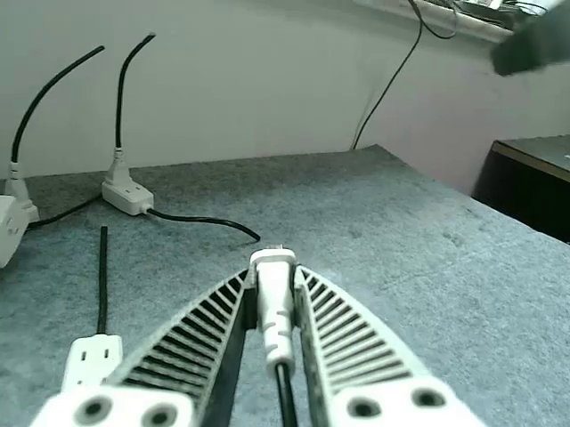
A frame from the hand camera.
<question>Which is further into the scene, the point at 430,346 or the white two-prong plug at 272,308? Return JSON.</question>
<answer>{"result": "point at 430,346"}</answer>
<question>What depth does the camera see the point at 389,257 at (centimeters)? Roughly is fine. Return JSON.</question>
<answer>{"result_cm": 48}</answer>
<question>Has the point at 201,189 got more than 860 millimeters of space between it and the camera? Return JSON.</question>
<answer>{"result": false}</answer>
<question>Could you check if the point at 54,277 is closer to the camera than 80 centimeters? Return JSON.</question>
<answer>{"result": true}</answer>
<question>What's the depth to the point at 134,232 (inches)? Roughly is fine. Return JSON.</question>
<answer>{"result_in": 16}</answer>
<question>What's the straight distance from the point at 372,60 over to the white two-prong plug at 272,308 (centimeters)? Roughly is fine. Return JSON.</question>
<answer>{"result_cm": 67}</answer>
